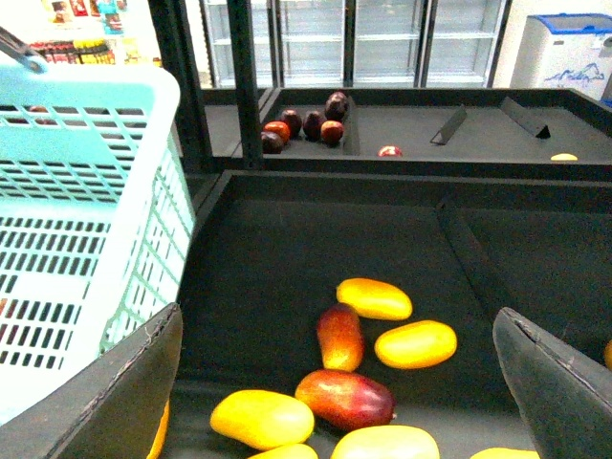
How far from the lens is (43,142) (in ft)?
1.22

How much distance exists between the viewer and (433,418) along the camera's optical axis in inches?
18.69

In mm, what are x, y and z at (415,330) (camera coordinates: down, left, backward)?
(138, -156, -543)

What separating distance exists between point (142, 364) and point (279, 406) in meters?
0.41

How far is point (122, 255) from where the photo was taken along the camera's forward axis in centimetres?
25.0

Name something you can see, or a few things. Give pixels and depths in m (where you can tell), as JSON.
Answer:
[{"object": "dark red mango", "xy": [345, 400], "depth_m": 0.456}, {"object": "desk among yellow mangoes", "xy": [442, 291]}]

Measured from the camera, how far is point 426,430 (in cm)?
46.1

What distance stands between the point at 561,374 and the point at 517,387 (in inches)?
0.63

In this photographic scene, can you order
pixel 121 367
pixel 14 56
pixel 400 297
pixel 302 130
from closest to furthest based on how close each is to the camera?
pixel 121 367 < pixel 14 56 < pixel 400 297 < pixel 302 130

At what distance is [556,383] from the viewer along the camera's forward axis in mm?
79

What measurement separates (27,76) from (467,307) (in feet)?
2.13

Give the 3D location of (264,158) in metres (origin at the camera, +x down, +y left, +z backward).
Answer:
(-0.189, 0.105, -0.952)

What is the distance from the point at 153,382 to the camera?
8.4 centimetres

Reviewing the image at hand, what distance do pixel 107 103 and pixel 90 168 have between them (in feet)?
0.34

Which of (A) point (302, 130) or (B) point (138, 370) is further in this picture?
(A) point (302, 130)

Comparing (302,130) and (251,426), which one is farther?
(302,130)

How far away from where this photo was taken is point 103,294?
0.773ft

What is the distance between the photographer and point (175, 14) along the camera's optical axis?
2.471 feet
